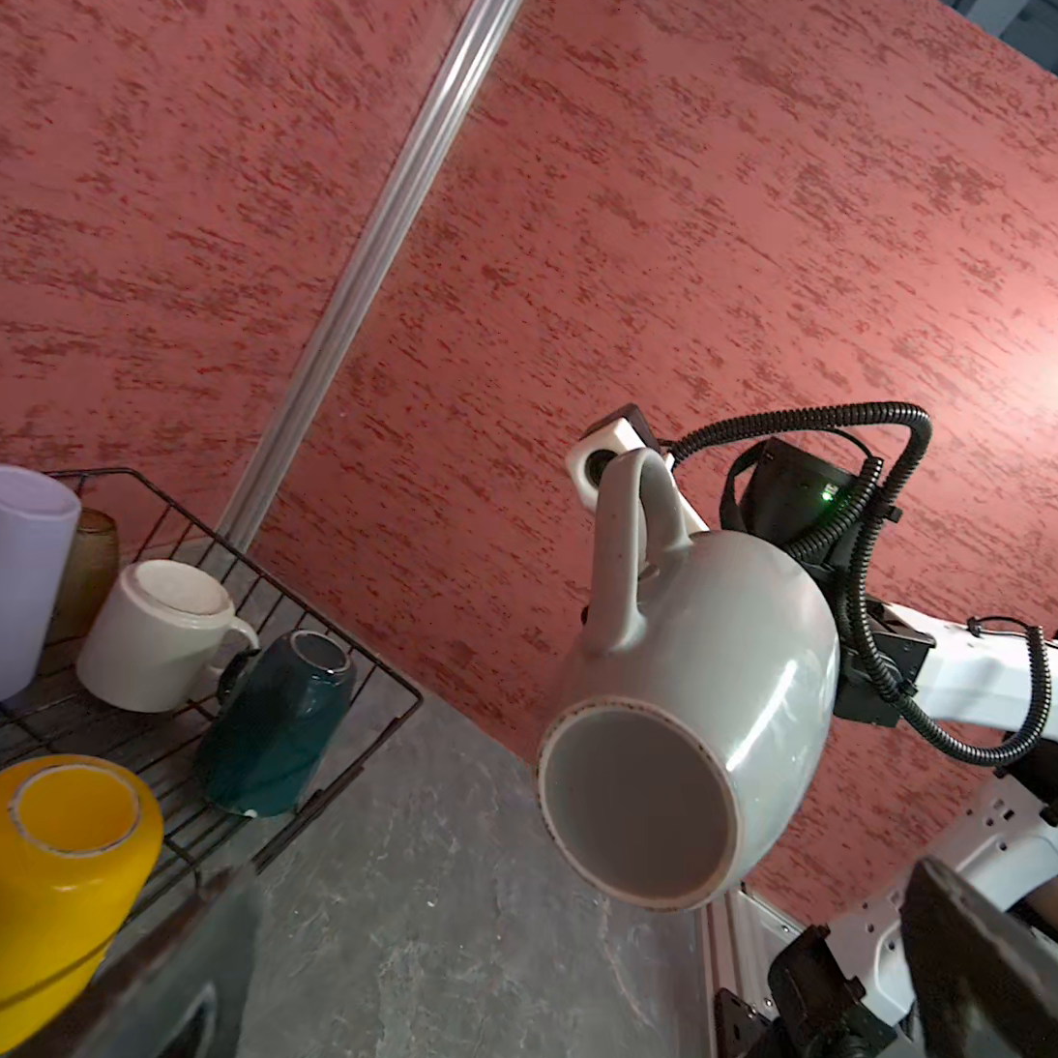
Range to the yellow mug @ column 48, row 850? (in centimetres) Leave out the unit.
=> 27.5
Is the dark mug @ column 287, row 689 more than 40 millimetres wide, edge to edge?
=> yes
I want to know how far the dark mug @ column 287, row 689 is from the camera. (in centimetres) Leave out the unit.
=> 45.8
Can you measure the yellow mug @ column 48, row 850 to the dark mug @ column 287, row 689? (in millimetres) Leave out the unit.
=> 185
